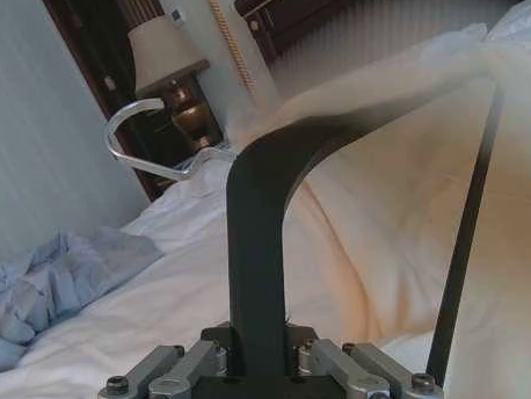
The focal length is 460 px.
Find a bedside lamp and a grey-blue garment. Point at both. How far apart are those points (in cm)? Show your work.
Bedside lamp: at (167, 57), depth ≈ 229.5 cm
Grey-blue garment: at (26, 295), depth ≈ 76.8 cm
Offset in the image plane ≈ 98.8 cm
Depth offset = 229.5 − 76.8 = 152.7 cm
Total distance = √(offset in the image plane² + depth offset²) = √(98.8² + 152.7²) = 181.9 cm
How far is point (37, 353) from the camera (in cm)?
69.5
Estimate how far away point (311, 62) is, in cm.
207.3
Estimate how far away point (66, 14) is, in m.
3.320
